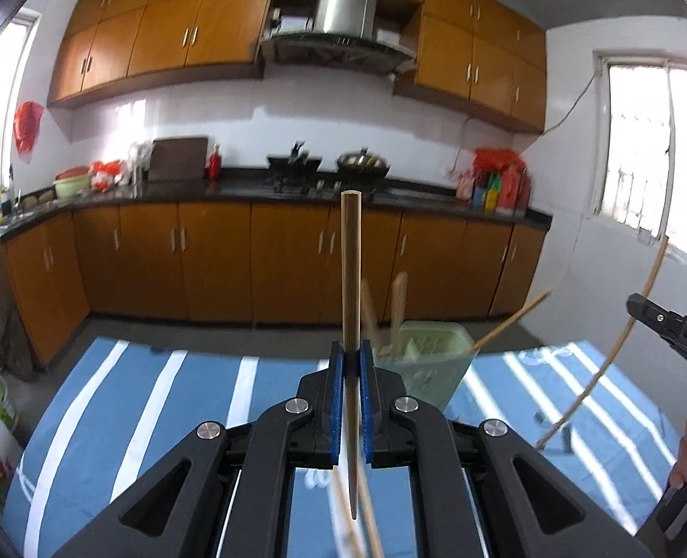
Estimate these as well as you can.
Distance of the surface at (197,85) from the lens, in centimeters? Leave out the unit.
138.5
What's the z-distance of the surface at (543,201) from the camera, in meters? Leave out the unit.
1.681
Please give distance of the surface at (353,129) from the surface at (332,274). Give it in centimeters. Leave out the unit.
99.6
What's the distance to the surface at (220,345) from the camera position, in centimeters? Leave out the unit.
138.5
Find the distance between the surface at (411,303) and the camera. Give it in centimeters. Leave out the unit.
167.0
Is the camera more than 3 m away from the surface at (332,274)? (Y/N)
N
